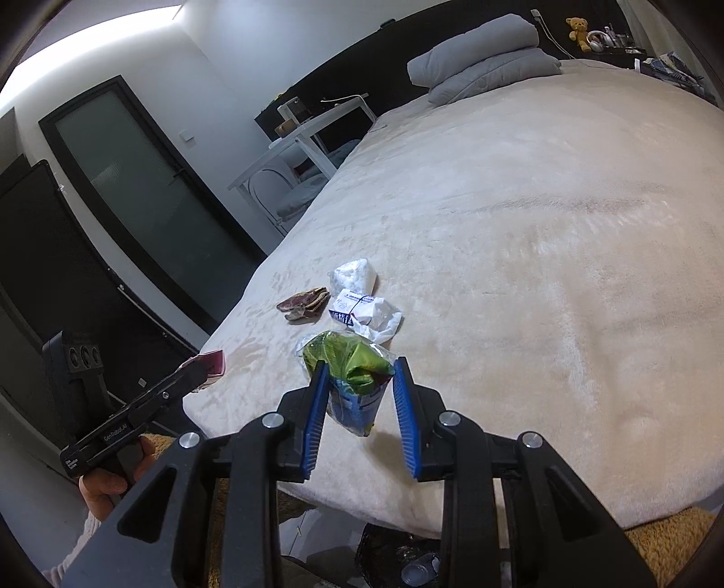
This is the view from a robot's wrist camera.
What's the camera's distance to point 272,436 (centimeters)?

7.1

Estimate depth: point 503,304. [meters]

0.216

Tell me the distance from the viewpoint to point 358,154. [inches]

38.0

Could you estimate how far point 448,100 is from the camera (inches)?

37.6

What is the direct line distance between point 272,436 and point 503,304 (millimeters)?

211

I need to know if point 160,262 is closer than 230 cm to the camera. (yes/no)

Yes

